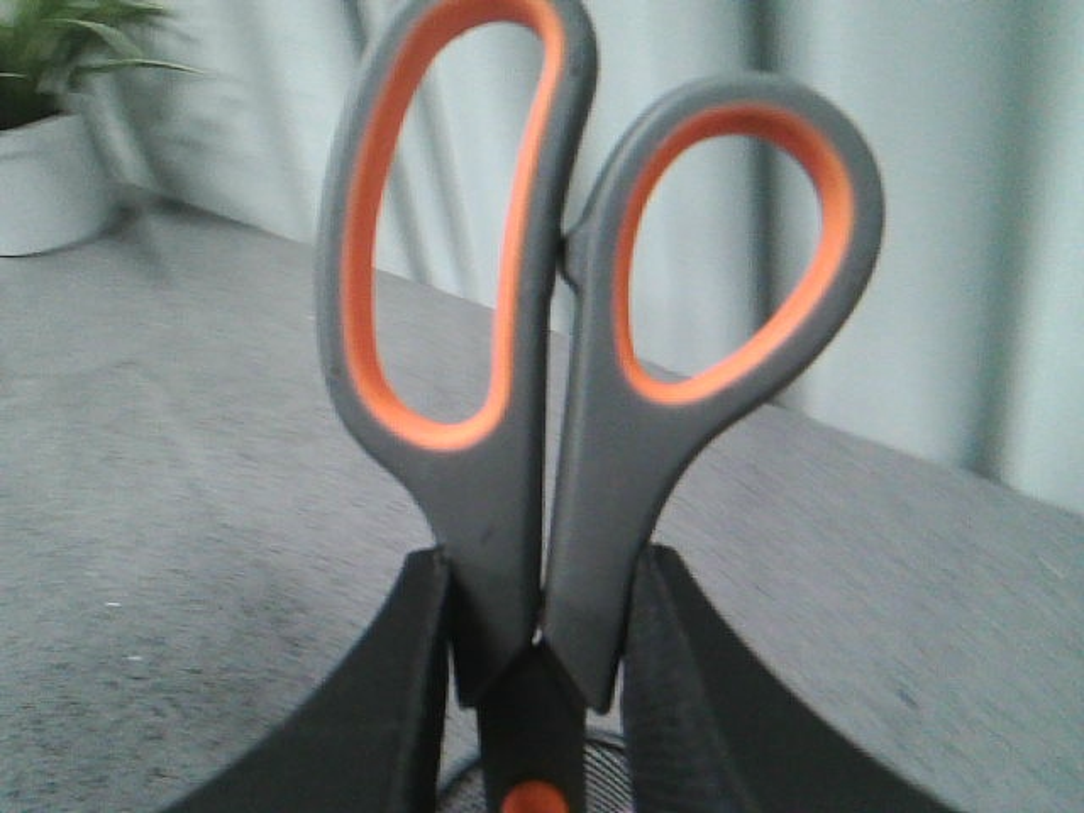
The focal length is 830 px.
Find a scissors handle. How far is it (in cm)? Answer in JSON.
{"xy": [471, 473], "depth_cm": 10.2}
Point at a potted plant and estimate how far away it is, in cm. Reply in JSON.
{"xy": [58, 199], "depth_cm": 86.8}
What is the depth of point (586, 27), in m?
0.098
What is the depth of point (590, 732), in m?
0.291
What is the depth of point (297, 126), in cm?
76.4
